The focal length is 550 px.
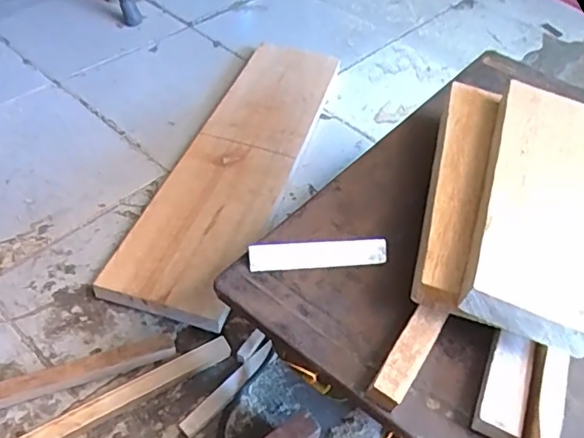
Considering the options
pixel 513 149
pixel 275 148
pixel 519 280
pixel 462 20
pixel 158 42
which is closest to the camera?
pixel 519 280

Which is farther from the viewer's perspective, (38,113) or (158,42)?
(158,42)

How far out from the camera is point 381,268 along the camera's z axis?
0.448m

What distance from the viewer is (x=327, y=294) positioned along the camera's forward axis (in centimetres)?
42.6

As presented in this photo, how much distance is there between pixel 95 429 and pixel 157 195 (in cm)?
31.7

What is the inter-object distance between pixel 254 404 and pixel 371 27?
85.5 cm

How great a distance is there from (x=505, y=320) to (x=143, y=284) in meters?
0.427

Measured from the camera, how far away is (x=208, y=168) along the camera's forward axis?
795mm

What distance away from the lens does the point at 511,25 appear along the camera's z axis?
1235 millimetres

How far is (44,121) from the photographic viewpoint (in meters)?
0.871

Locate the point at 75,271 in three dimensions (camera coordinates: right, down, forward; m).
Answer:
(-0.274, 0.067, 0.689)

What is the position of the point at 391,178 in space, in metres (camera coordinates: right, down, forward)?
(0.094, -0.038, 0.524)

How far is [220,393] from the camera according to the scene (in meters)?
0.600

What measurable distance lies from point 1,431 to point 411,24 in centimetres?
105.3

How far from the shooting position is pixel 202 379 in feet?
2.044

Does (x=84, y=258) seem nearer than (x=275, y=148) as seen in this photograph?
Yes

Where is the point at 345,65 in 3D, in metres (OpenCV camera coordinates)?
(0.101, -0.290, 1.043)

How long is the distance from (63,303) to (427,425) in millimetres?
468

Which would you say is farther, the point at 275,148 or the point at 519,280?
the point at 275,148

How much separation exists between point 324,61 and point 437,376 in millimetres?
759

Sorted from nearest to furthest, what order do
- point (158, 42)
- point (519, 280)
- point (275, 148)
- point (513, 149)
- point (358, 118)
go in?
point (519, 280) → point (513, 149) → point (275, 148) → point (358, 118) → point (158, 42)

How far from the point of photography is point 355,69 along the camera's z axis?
3.416ft

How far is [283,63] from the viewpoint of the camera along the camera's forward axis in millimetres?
1013
